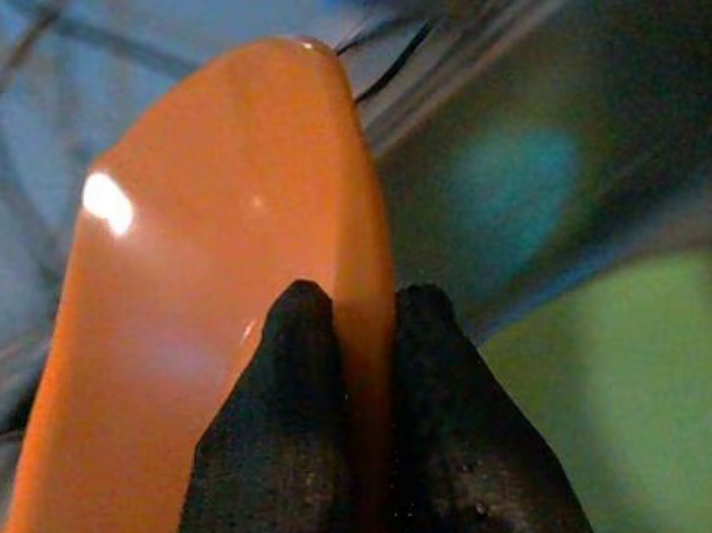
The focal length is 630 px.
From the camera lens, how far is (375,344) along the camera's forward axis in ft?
0.271

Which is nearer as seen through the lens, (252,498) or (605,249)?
(252,498)

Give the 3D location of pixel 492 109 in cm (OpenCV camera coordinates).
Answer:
(7.7, -9.1, 36.2)

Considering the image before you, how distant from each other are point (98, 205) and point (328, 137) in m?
0.135

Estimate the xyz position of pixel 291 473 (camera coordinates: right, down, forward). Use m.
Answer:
(-0.006, 0.020, 0.060)

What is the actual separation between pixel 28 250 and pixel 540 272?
39.7 centimetres

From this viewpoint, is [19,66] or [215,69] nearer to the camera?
[215,69]

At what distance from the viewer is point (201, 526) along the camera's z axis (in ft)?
0.196

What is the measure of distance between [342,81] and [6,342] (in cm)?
54.8

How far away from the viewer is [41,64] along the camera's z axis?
1.330ft

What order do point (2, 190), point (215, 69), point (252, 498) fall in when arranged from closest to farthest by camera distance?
point (252, 498) → point (215, 69) → point (2, 190)

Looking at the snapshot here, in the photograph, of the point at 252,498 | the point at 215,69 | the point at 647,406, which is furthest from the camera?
the point at 647,406

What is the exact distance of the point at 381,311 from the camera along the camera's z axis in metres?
0.085

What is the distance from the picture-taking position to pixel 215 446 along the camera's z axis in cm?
6.6

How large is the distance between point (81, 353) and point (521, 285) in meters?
0.294

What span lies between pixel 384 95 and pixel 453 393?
14.44 inches

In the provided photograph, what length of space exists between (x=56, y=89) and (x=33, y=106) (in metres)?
0.023

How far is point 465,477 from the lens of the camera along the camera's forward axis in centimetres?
6.3

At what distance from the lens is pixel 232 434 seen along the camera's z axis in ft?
0.218

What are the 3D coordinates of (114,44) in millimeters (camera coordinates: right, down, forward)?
(-163, -149, 403)

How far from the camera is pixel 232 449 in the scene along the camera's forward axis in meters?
0.065

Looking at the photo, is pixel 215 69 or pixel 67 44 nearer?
pixel 215 69

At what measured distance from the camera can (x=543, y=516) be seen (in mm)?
60
